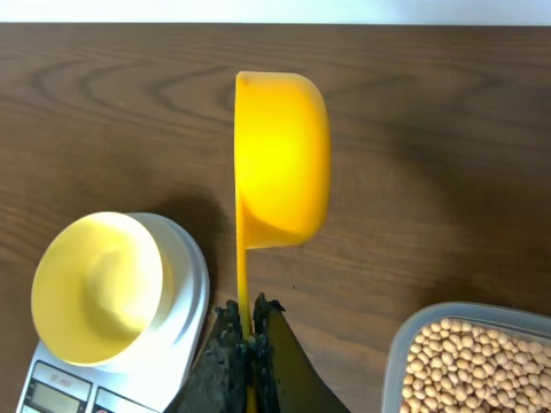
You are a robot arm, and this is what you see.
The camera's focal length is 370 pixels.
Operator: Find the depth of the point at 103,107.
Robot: 44.5 cm
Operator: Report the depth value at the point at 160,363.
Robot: 31.1 cm
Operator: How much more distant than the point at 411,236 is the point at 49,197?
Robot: 7.7 cm
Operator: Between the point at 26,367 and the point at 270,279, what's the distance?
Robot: 26.4 cm
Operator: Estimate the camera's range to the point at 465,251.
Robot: 32.6 cm
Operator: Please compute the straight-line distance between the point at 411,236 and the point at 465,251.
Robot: 4.3 cm
